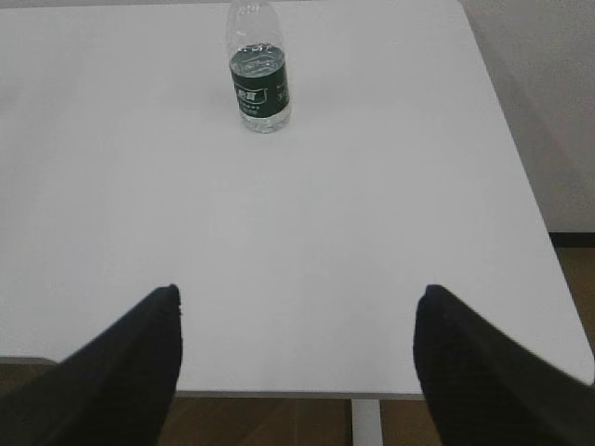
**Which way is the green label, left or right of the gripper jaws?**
left

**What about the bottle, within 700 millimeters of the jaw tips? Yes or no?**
Yes.

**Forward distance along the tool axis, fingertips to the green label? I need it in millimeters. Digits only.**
380

